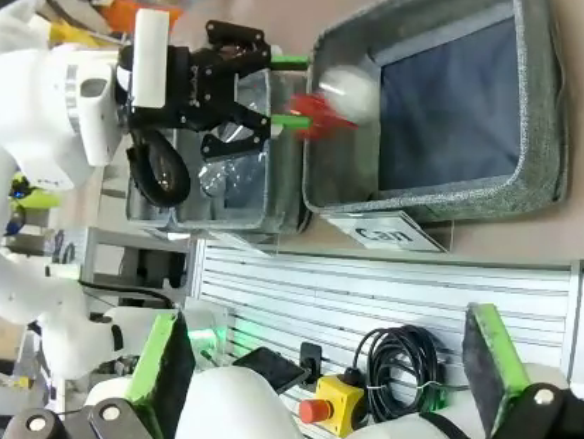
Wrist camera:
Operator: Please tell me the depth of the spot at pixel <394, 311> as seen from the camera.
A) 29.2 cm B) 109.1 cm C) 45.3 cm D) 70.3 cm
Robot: D
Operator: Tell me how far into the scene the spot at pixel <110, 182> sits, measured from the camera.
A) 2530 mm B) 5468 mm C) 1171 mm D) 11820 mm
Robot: A
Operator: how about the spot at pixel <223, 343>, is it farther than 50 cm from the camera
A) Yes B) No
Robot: A
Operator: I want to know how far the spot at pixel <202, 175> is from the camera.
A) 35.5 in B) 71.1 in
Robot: A
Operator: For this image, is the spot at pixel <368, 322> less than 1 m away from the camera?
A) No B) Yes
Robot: B
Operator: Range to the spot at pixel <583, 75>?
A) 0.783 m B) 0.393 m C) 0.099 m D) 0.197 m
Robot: B
